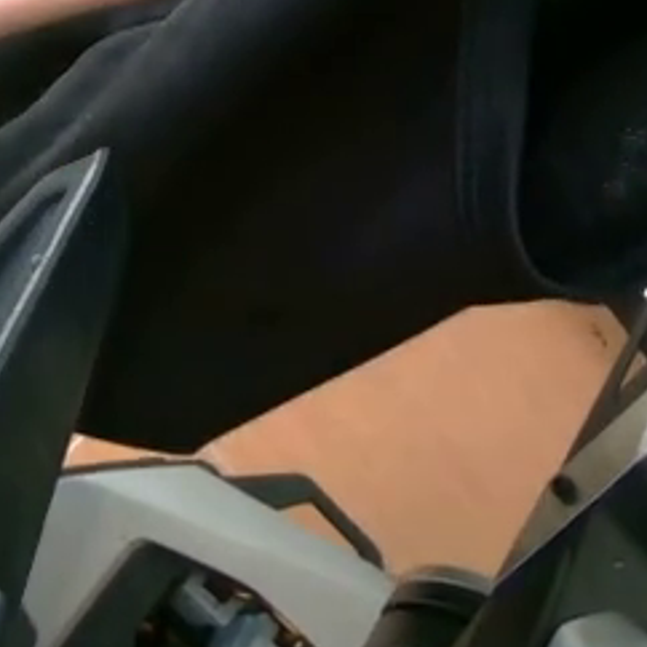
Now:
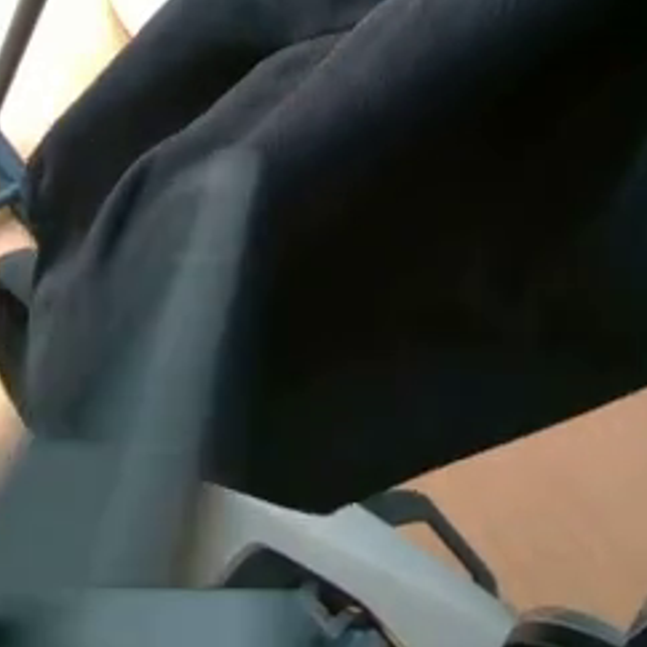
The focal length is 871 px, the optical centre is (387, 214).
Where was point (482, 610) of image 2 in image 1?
[364, 581]
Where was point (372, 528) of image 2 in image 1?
[258, 513]
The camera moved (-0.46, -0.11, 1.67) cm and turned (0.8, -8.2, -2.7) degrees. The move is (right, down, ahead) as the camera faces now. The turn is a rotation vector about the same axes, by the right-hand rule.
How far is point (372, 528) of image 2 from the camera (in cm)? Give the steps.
Match in image 1: (258, 513)
Lens distortion: small
With the camera's turn undone = (258, 513) rotated by (-0.8, 8.2, 2.7) degrees = (369, 520)
Disparity in y = 520 - 528 = -8 px, too small to triangulate
Estimated depth ≈ 83.3 cm
